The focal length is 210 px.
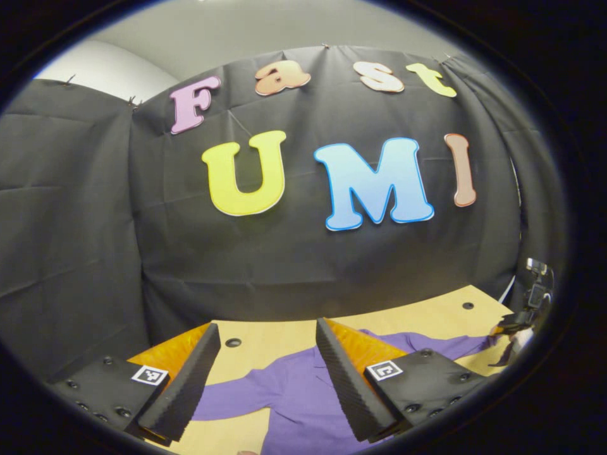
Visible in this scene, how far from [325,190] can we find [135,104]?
1615 millimetres

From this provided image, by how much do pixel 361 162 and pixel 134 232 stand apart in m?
1.171

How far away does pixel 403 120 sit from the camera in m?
0.653

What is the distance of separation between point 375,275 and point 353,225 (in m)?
0.226

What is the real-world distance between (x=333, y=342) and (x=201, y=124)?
1090 mm

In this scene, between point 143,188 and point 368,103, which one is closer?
point 368,103

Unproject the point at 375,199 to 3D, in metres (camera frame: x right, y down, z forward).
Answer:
(0.255, -0.110, 0.668)

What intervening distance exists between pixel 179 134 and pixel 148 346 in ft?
4.352

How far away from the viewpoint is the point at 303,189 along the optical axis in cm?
70.8

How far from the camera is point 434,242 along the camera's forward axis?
0.661 metres

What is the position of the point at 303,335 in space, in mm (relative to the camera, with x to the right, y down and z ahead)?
(17, 428, 609)

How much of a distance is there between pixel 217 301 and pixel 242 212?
1.466ft

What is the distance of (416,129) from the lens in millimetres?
647

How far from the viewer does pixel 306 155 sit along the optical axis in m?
0.708

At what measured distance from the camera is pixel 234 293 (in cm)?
73.6

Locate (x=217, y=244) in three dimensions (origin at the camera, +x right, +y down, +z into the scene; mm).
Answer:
(-344, 77, 747)

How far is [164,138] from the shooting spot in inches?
31.48

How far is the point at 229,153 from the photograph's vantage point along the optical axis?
29.83 inches

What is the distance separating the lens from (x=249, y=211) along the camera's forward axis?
2.411 ft

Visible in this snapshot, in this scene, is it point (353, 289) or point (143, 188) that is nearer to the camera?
point (353, 289)

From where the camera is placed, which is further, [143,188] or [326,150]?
[143,188]
